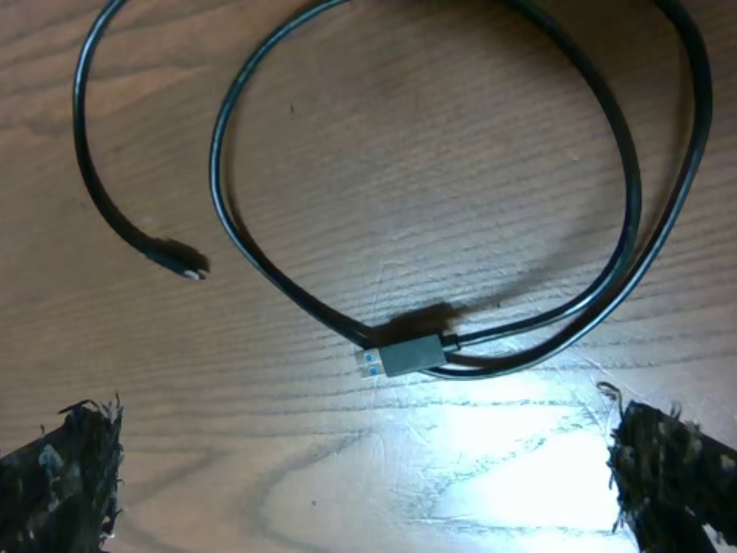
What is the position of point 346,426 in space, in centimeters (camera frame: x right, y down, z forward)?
(-1.1, 7.2, 24.0)

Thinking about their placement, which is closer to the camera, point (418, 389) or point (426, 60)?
point (426, 60)

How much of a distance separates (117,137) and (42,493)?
0.201m

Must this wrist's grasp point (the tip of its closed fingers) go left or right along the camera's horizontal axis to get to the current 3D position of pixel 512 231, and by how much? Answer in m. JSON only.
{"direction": "right", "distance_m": 0.059}

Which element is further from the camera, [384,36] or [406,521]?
[406,521]

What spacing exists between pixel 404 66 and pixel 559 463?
6.95 inches

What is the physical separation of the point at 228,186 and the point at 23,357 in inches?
6.99

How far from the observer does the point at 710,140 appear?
0.171 m

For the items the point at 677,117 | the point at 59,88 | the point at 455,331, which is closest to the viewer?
the point at 677,117

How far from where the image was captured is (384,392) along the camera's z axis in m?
0.230

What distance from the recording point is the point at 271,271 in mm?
228

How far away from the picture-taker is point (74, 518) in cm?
8.2

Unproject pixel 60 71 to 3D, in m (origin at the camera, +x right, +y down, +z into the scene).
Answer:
(-0.147, -0.098, 0.232)

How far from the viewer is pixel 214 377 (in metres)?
0.253

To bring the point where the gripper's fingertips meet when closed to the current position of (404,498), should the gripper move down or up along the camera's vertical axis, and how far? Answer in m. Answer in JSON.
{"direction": "down", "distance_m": 0.073}

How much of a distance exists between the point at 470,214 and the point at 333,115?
0.224ft

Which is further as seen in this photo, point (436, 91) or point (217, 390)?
point (217, 390)

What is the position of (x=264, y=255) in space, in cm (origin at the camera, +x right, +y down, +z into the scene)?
(-4.8, -1.0, 22.8)

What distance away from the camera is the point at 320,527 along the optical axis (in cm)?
26.0

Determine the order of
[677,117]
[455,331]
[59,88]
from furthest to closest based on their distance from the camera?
[59,88], [455,331], [677,117]

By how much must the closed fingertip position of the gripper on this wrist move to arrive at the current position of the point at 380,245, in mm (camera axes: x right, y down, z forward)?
(8, -48, 117)

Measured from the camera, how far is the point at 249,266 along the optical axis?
23.1 centimetres

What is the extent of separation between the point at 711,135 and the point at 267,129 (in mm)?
166

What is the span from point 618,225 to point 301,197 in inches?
4.95

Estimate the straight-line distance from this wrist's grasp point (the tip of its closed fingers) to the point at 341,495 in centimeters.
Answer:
17.4

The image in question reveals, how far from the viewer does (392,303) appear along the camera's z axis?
21.7 cm

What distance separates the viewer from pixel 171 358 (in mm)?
258
